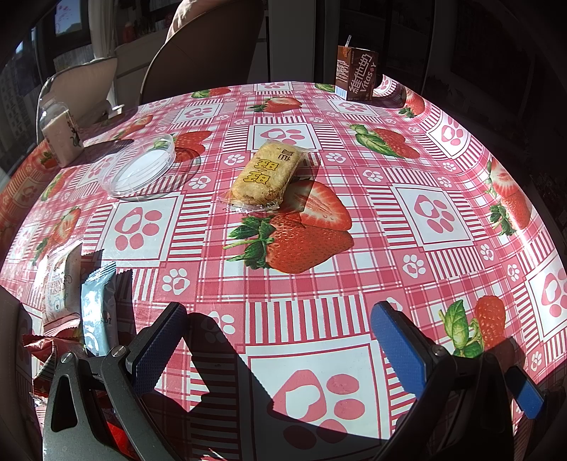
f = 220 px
How far from the camera would you say the brown Vitasoy carton at (356, 72) is, in meters? A rough figure will do. -> 0.22 m
the camera and the yellow rice cracker pack at (264, 173) more than 0.06 m apart? -> Yes
How far does the pale blue snack pack at (97, 312) lie from the point of view of this shot, in meters? A rough figure will do. -> 0.07 m
The spot at pixel (404, 211) is how far from the camera, in meters? A rough figure will do. -> 0.12 m
Please tell me whether the spot at pixel (270, 70) or the spot at pixel (349, 333) is farther from the camera. -> The spot at pixel (270, 70)
How far does the spot at pixel (452, 174) lie from the point of view of this shot, in meters? A rough figure will do. -> 0.15 m
distance camera the spot at pixel (133, 126)
Measure in meters. A rough figure will do. -> 0.23 m
Please determine how far apart the pale blue snack pack at (97, 312) and the spot at pixel (404, 211) are. Measure in meters. A rough figure will do. -> 0.18 m
